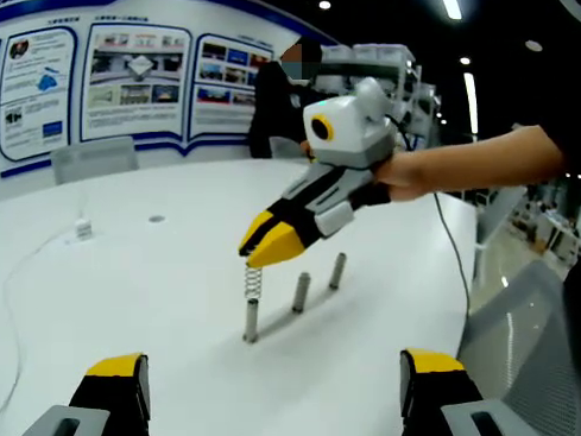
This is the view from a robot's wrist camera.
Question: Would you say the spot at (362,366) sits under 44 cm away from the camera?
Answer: Yes.

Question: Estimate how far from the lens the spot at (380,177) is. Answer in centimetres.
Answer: 23.1 cm.

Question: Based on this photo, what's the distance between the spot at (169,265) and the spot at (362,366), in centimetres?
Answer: 31.2 cm.

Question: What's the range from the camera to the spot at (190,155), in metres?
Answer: 2.249 m.

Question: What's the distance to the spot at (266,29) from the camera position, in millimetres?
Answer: 2258 mm.

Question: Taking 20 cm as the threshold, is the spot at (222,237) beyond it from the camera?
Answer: Yes.

